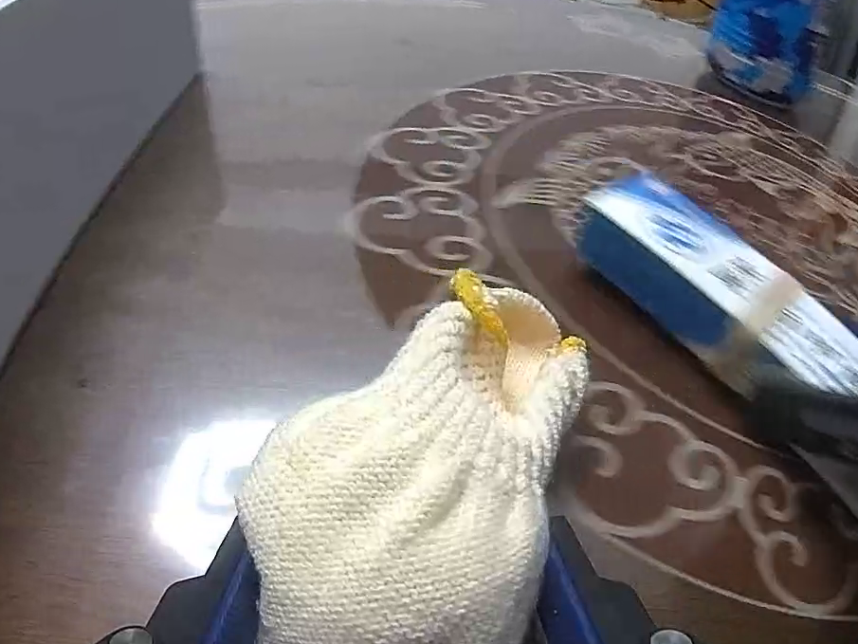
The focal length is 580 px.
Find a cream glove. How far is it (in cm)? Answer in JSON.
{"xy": [391, 509], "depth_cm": 10.4}
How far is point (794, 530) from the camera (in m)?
0.137
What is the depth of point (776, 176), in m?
0.263
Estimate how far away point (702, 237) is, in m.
0.173
